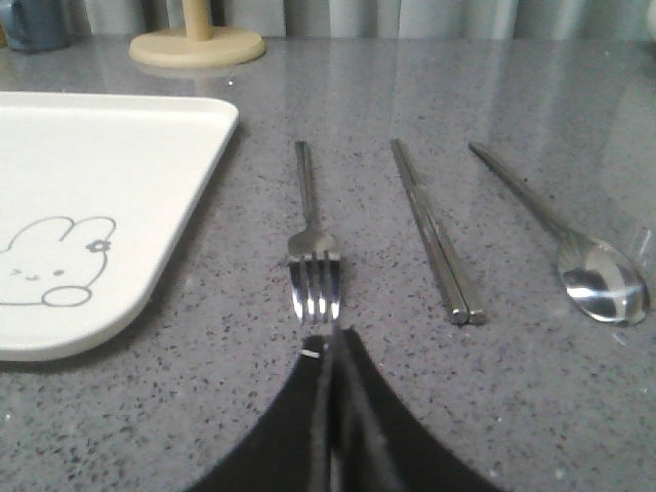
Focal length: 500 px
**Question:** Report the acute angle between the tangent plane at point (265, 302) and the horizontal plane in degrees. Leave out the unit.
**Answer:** 0

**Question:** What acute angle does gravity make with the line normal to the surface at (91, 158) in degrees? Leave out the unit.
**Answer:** 0

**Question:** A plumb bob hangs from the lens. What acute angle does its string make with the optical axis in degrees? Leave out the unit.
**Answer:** 55

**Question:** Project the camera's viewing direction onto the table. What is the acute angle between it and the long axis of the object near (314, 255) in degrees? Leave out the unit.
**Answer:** 3

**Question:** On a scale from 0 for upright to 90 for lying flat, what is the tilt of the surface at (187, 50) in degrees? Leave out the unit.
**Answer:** 87

